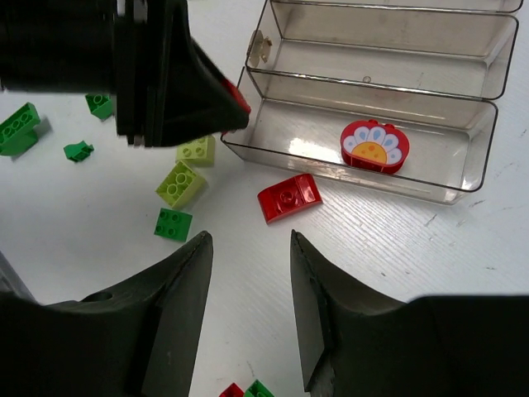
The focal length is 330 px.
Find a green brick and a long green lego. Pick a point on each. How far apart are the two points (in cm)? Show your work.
Green brick: at (197, 152), depth ~ 36.9 cm
Long green lego: at (19, 136), depth ~ 44.2 cm
Difference across the image ~ 26.4 cm
Depth difference = 44.2 - 36.9 = 7.3 cm
Straight-line distance = sqrt(difference across the image**2 + depth difference**2) = sqrt(26.4**2 + 7.3**2) = 27.4 cm
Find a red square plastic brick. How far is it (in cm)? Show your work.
Location: (296, 193)
Opposite edges: (261, 208), (316, 186)
Size in the image = sqrt((316 - 261)**2 + (208 - 186)**2) = 59 px
Physical size ~ 6.0 cm
Distance = focal length * physical size / size in the image = 330 * 6.0 / 59 = 33.6 cm
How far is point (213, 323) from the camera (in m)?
0.344
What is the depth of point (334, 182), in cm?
34.0
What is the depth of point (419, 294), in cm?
29.9
